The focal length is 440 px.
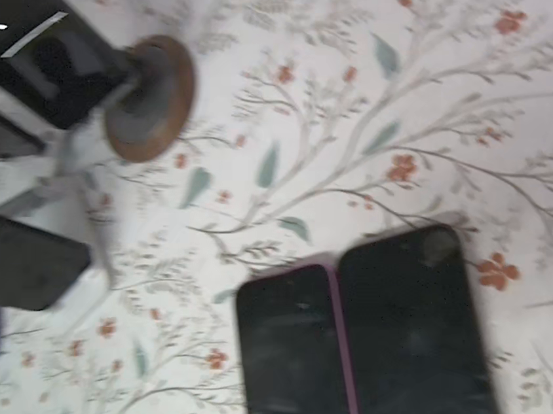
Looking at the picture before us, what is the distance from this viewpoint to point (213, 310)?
0.964 feet

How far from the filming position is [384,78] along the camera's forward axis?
0.879ft

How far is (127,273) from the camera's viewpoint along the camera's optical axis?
1.122ft

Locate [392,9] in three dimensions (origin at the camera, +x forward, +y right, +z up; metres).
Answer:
(0.275, 0.071, 0.110)

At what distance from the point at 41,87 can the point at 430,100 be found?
0.777 feet

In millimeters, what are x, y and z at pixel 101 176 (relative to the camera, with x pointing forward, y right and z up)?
(380, -137, 20)

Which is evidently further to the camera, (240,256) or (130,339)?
(130,339)

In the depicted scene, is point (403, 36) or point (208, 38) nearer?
point (403, 36)

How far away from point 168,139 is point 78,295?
0.131 meters

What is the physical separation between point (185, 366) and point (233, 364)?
0.128 feet

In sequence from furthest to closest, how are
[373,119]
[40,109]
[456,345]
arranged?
[40,109] → [373,119] → [456,345]

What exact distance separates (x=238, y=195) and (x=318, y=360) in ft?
0.392

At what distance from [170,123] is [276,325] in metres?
0.165

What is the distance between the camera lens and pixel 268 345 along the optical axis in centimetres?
25.5

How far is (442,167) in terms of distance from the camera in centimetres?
23.6

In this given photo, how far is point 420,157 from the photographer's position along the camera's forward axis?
244 mm

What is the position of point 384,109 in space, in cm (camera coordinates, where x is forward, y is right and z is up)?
(26.3, 6.5, 5.3)

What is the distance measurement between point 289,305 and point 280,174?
3.21 inches

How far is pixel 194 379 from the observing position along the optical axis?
0.289 meters

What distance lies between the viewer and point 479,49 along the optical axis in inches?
9.47

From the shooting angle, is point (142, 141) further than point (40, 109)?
Yes

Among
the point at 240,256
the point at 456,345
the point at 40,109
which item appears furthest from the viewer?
the point at 40,109

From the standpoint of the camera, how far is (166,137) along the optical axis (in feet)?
1.126
